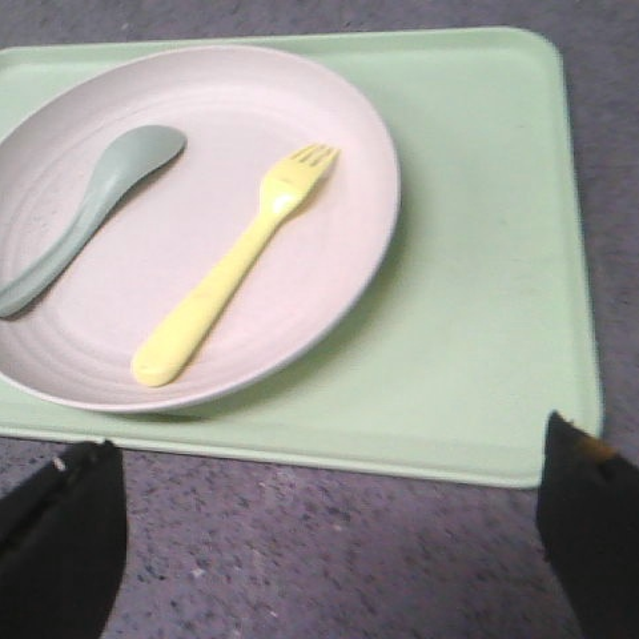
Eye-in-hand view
**Question:** If the hand keeps moving straight where it points, how far until the fingertips are level with the fork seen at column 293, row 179 (centimetres)? Format: JSON
**Answer:** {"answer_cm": 23.4}

**Question:** Gripper pointing at the fork with under 0.93 centimeters of offset from its axis? Format: JSON
**Answer:** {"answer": false}

**Question:** pointing at the small grey-green spoon: required horizontal and vertical move
Use centimetres. Format: JSON Use signs: + is right and up.
**Answer:** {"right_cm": -9.8, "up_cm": 2.4}

**Question:** Fingertips to the cream plate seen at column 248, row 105: how far (centimetres)? Format: JSON
**Answer:** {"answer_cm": 29.9}

**Question:** how far is the light green tray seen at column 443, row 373 away from the gripper tips
Use centimetres. Format: JSON
**Answer:** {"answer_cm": 16.5}

**Question:** How far does the TCP still need to travel forward to reach the level of the small grey-green spoon (centimetres)? Format: JSON
**Answer:** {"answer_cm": 26.3}

